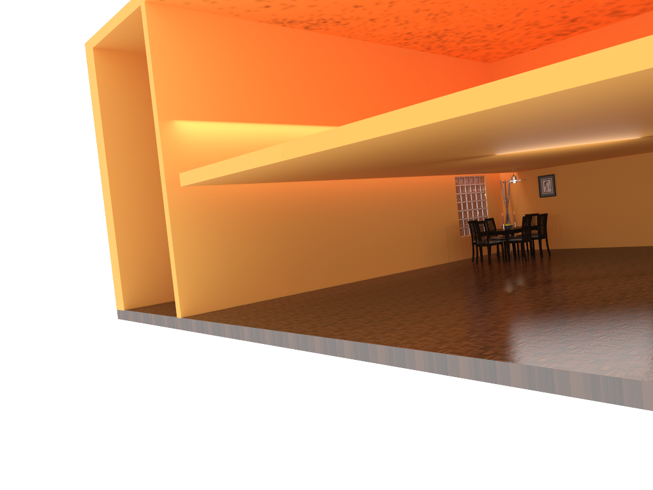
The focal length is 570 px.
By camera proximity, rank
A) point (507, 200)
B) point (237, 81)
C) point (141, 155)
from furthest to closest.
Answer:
point (507, 200), point (141, 155), point (237, 81)

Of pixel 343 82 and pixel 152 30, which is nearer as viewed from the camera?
pixel 152 30

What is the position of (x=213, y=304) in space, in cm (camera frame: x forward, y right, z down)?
(791, -157, 83)

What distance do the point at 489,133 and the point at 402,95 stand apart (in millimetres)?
5895

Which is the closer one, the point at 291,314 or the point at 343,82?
the point at 291,314

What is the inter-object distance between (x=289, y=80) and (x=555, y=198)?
6276 mm

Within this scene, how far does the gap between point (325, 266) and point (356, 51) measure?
382 cm

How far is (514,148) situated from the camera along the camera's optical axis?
675 centimetres

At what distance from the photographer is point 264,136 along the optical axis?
857cm

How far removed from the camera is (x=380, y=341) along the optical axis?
16.2 ft

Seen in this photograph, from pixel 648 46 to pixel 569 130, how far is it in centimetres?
258

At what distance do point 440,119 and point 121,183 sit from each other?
657 centimetres

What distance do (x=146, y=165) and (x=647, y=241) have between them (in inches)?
360

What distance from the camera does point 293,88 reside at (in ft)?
29.4

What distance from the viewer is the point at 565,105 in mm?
3957

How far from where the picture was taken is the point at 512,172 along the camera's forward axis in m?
12.5

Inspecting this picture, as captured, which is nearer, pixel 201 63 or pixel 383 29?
pixel 201 63

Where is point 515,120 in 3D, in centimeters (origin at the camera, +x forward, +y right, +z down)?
(445, 149, -98)

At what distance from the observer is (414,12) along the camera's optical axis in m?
8.87

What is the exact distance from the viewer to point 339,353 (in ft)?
17.0

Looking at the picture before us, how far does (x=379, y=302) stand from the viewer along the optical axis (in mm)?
7139

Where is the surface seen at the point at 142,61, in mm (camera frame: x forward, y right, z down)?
(9464, -3079, -3068)

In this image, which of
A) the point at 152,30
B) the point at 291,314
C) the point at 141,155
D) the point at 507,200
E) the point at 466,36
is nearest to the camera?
the point at 291,314
